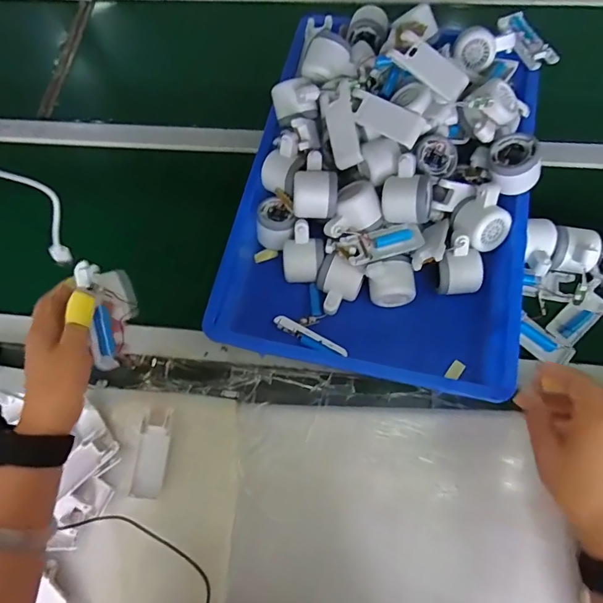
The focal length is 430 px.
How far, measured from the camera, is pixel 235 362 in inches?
22.56

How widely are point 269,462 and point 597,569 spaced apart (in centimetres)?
33.4

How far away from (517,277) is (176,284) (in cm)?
56.0

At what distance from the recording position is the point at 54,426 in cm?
36.2

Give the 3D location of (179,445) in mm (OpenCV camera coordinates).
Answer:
(-150, 177, 532)

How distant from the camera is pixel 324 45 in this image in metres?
0.586

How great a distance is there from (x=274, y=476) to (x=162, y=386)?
186mm

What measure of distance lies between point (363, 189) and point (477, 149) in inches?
6.59

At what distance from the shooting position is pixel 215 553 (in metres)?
0.495

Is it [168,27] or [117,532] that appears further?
[168,27]

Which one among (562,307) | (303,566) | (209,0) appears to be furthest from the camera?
(209,0)

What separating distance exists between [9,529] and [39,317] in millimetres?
170

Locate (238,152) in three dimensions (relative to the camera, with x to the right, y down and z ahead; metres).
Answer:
(-0.112, -0.264, 0.772)

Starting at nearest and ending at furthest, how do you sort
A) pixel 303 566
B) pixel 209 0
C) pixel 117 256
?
pixel 303 566
pixel 117 256
pixel 209 0

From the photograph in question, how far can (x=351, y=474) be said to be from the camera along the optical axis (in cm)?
55.1

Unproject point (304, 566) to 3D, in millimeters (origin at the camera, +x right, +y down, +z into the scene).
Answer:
(4, 318, 520)

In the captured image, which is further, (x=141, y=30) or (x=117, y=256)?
(x=141, y=30)

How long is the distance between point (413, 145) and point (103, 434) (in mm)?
527

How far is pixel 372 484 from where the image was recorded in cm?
55.0

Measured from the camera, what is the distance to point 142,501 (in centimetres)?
51.1

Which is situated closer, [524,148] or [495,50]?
[524,148]

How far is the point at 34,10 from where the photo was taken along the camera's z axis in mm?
896

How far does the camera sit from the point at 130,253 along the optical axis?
71.9 centimetres
